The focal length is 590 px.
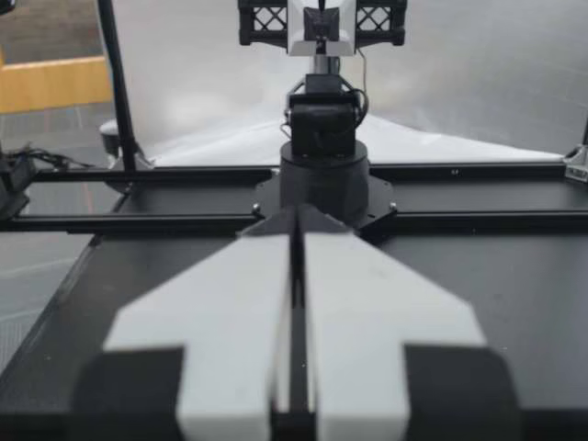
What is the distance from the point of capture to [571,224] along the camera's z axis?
0.83 metres

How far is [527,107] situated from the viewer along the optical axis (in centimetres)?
110.3

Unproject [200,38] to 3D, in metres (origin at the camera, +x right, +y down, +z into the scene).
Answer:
(-0.167, -0.353, 1.081)

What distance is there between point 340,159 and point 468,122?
1.637 feet

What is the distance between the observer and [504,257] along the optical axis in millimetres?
760

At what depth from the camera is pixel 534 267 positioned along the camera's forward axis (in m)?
0.74

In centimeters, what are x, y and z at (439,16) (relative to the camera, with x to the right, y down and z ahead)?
(28.4, -40.9, 112.0)

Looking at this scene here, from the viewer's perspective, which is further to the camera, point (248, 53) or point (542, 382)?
point (248, 53)

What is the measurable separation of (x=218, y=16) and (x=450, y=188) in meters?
0.53

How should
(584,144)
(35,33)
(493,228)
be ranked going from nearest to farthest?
(493,228)
(584,144)
(35,33)

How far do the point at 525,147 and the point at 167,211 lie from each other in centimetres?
69.5

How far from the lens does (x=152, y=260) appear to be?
0.78 m

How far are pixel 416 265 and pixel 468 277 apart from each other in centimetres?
6.5

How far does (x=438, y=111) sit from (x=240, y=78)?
40.9 cm

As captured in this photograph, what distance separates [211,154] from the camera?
112.5cm

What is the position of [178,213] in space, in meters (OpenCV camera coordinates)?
(-0.173, -0.024, 0.901)

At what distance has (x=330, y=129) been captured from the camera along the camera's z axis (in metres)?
0.75

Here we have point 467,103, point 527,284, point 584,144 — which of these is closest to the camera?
point 527,284

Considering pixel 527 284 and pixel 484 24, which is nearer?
pixel 527 284

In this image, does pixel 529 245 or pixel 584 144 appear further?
pixel 584 144

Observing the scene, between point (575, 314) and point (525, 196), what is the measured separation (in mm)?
325

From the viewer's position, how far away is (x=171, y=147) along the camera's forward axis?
3.759 ft

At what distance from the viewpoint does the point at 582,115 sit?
105.5 cm
